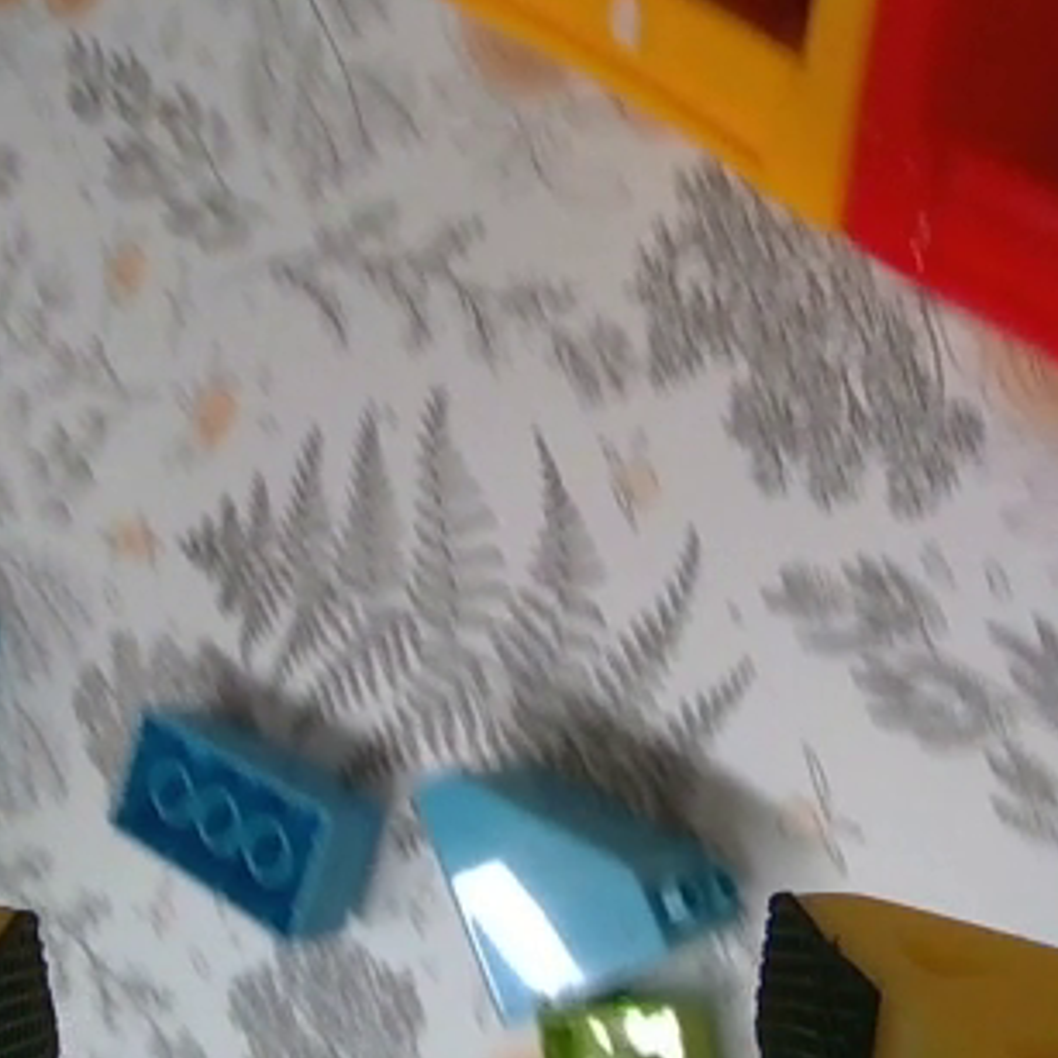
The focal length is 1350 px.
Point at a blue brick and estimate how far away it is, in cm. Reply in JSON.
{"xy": [215, 797], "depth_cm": 31.2}
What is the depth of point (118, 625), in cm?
36.9
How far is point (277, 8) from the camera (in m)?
0.364
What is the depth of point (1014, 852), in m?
0.229
